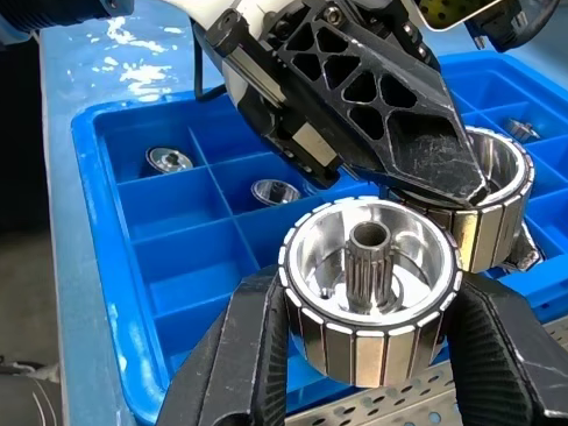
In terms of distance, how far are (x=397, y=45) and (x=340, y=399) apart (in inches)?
5.54

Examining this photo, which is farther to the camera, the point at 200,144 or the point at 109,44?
the point at 109,44

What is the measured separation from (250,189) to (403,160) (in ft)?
0.597

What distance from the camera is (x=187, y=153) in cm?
31.4

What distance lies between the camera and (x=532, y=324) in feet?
0.224

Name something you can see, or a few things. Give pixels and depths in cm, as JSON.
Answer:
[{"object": "metal roller", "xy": [371, 293], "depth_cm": 8.8}]

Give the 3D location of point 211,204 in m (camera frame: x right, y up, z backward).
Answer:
(-0.045, 0.005, -0.287)

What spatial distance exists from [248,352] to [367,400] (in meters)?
0.145

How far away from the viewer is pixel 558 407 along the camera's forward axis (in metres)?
0.055

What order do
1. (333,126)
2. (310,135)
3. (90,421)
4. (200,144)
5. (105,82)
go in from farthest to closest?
1. (105,82)
2. (200,144)
3. (90,421)
4. (310,135)
5. (333,126)

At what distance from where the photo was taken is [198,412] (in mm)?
60

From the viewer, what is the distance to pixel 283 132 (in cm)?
15.4

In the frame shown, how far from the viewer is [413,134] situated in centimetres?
10.6

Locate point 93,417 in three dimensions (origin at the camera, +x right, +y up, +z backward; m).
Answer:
(-0.089, -0.095, -0.212)

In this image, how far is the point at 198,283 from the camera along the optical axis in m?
0.256

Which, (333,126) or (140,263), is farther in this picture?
(140,263)

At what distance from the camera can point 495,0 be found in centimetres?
13.3

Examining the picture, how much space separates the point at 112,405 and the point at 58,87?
1.079 feet
